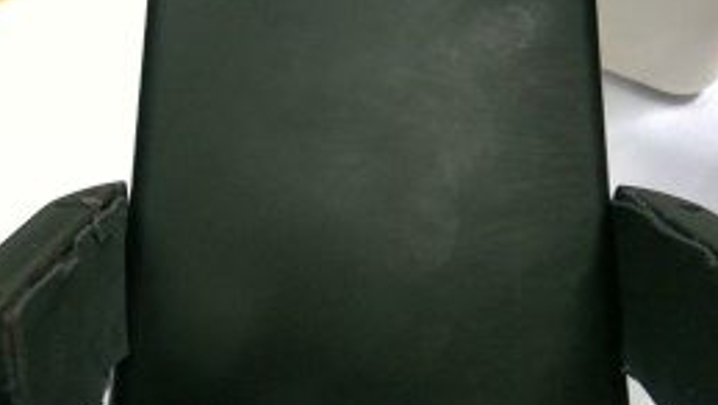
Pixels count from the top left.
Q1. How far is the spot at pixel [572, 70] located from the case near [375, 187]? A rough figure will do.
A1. 3 centimetres

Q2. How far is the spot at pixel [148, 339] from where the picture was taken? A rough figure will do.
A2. 8 centimetres

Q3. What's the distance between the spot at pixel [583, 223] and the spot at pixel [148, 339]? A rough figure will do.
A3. 6 centimetres

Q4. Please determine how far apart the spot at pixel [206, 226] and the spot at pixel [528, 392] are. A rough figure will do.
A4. 5 centimetres

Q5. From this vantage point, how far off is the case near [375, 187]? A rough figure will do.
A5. 9 centimetres

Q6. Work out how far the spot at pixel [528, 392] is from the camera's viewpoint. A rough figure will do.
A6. 8 centimetres

